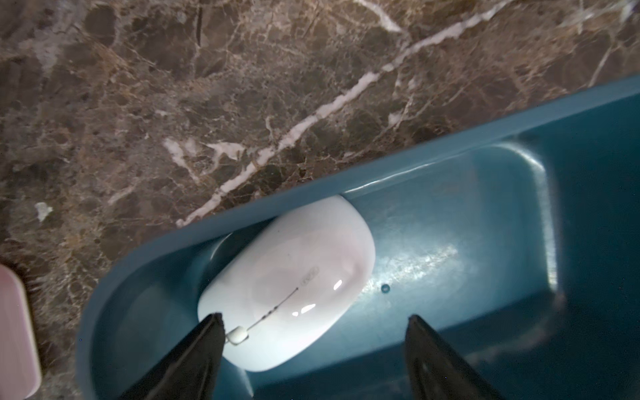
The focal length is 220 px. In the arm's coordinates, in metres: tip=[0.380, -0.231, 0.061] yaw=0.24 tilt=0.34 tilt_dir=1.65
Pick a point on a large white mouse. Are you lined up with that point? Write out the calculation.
Large white mouse: pixel (298, 275)
Where the gripper would land: (311, 307)
Error right in the picture ≈ -0.006 m
Error up in the picture ≈ 0.015 m
Picture right, in the arm's axes = (cos(yaw), sin(yaw)) = (cos(0.24), sin(0.24)) = (0.971, 0.238)
Picture up, in the arm's axes = (-sin(yaw), cos(yaw)) = (-0.238, 0.971)
Move = error right × picture right + error up × picture up = -0.006 × (0.971, 0.238) + 0.015 × (-0.238, 0.971) = (-0.009, 0.013) m
New position = tip + move = (0.380, -0.231) + (-0.009, 0.013) = (0.371, -0.218) m
Distance to move = √((-0.009)² + 0.013²) = 0.016 m
Lined up (within 0.02 m)? 0.016 < 0.02, so yes
